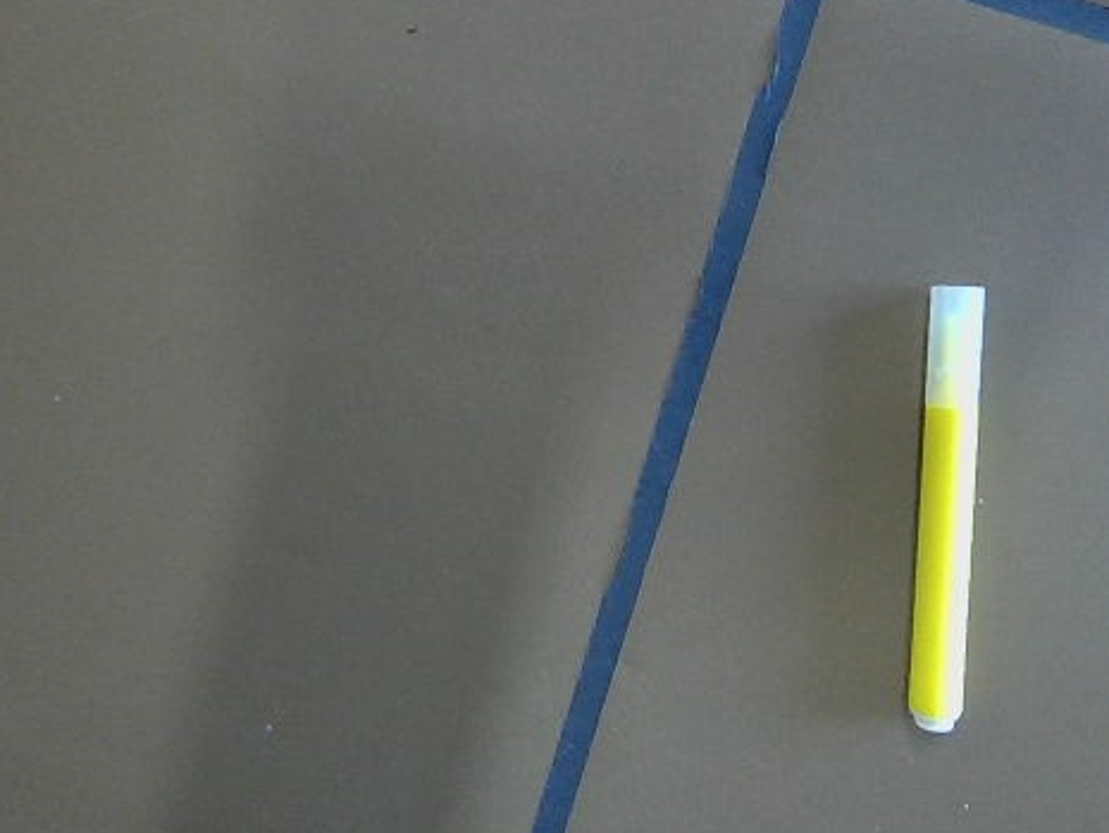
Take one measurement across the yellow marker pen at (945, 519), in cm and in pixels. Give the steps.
Physical size ≈ 13.3 cm
Endpoints: (934, 731), (958, 288)
Apparent size = √((958 - 934)² + (731 - 288)²) = 444 px
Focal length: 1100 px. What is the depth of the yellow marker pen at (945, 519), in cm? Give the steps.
Distance = focal length · physical size / apparent size = 1100 · 13.3 / 444 = 33.0 cm
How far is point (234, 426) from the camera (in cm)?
33.9
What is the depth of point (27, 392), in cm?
34.0
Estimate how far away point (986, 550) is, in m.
0.336
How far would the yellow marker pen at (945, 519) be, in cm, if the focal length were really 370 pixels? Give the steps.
Distance = focal length · physical size / apparent size = 370 · 13.3 / 444 = 11.1 cm
